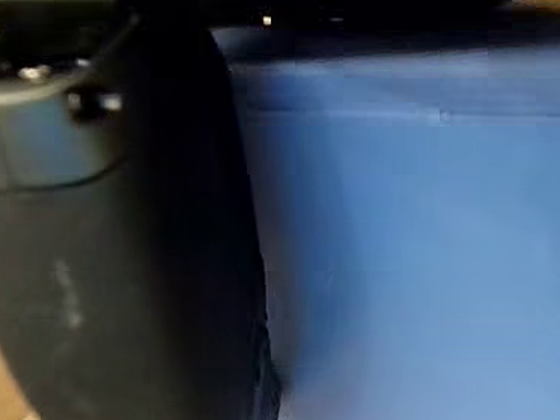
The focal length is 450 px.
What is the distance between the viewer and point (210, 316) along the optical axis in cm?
6.9

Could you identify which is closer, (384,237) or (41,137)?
(41,137)

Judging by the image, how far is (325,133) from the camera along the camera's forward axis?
6.6cm

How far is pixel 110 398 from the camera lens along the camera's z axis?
0.071 m

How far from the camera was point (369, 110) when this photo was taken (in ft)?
0.201

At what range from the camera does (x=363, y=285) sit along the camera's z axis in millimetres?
83

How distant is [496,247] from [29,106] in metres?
0.068

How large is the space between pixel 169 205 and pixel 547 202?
0.176 feet

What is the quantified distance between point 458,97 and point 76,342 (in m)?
0.059

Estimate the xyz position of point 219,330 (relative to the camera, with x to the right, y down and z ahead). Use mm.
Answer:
(-9, 17, 71)

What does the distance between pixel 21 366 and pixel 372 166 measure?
5.5cm

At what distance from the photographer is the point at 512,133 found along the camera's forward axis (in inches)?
2.19

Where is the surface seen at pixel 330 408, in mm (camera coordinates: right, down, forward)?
(12, 44, 107)

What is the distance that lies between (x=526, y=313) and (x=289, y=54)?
5.8 cm

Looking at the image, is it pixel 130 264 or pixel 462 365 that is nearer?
pixel 130 264

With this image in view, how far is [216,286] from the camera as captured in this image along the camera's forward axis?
69 mm

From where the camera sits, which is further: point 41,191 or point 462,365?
point 462,365

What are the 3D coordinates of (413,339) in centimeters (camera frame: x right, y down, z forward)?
(2.5, 2.4, 8.5)

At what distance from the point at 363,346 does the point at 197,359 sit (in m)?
0.035

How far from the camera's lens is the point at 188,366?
7.0cm

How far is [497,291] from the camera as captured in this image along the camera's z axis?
0.247 feet
